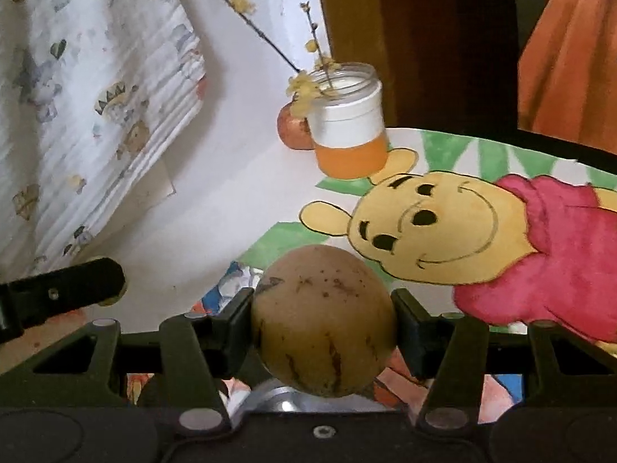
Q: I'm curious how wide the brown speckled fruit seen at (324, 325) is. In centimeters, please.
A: 4.2cm.
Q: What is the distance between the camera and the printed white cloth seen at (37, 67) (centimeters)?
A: 28.8cm.
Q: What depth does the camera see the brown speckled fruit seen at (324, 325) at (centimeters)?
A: 11.0cm.
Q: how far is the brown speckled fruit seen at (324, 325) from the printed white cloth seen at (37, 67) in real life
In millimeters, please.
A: 337mm.
